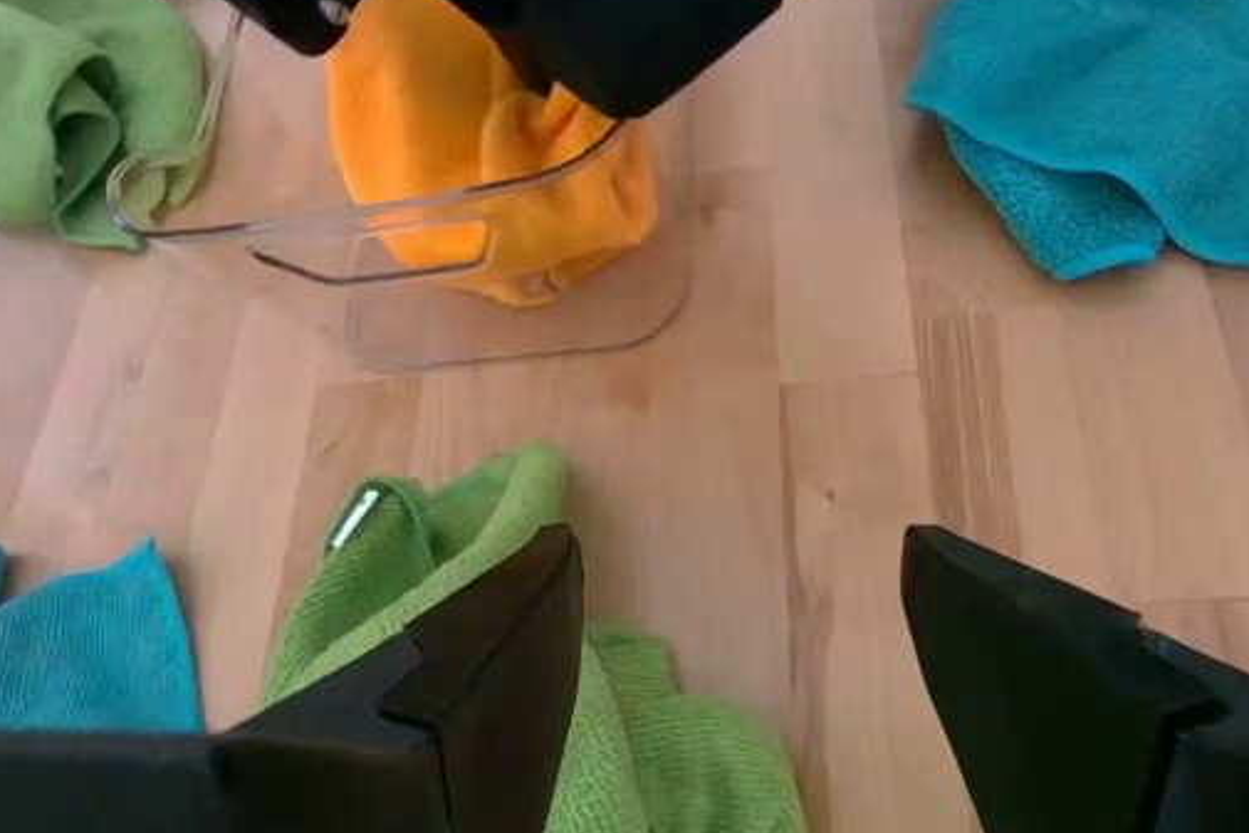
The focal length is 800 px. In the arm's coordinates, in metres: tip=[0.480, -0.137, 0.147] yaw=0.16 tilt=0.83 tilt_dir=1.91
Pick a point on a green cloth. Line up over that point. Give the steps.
Green cloth: pixel (673, 799)
Where the gripper would land: (797, 714)
Error right in the picture: about -0.030 m
Error up in the picture: about -0.024 m
Picture right, in the arm's axes = (cos(yaw), sin(yaw)) = (cos(0.16), sin(0.16)) = (0.987, 0.159)
Picture up, in the arm's axes = (-sin(yaw), cos(yaw)) = (-0.159, 0.987)
Move = error right * picture right + error up * picture up = -0.030 * (0.987, 0.159) + (-0.024) * (-0.159, 0.987) = (-0.026, -0.028) m
New position = tip + move = (0.480, -0.137) + (-0.026, -0.028) = (0.454, -0.165) m
Distance to move = sqrt((-0.026)^2 + (-0.028)^2) = 0.038 m
Lined up before the move (within 0.02 m)? 0.038 >= 0.02, so no
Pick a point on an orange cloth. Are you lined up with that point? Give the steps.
Orange cloth: pixel (443, 127)
Where the gripper would land: (797, 714)
Error right in the picture: about -0.110 m
Error up in the picture: about 0.198 m
Picture right, in the arm's axes = (cos(yaw), sin(yaw)) = (cos(0.16), sin(0.16)) = (0.987, 0.159)
Picture up, in the arm's axes = (-sin(yaw), cos(yaw)) = (-0.159, 0.987)
Move = error right * picture right + error up * picture up = -0.110 * (0.987, 0.159) + 0.198 * (-0.159, 0.987) = (-0.140, 0.178) m
New position = tip + move = (0.480, -0.137) + (-0.140, 0.178) = (0.340, 0.041) m
Distance to move = sqrt((-0.140)^2 + 0.178^2) = 0.226 m
Lined up (within 0.02 m)? 0.226 >= 0.02, so no
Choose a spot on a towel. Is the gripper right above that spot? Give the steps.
Towel: pixel (1213, 117)
Where the gripper would land: (797, 714)
Error right in the picture: about 0.148 m
Error up in the picture: about 0.177 m
Picture right, in the arm's axes = (cos(yaw), sin(yaw)) = (cos(0.16), sin(0.16)) = (0.987, 0.159)
Picture up, in the arm's axes = (-sin(yaw), cos(yaw)) = (-0.159, 0.987)
Move = error right * picture right + error up * picture up = 0.148 * (0.987, 0.159) + 0.177 * (-0.159, 0.987) = (0.118, 0.198) m
New position = tip + move = (0.480, -0.137) + (0.118, 0.198) = (0.598, 0.061) m
Distance to move = sqrt(0.118^2 + 0.198^2) = 0.230 m
Lined up (within 0.02 m)? 0.230 >= 0.02, so no
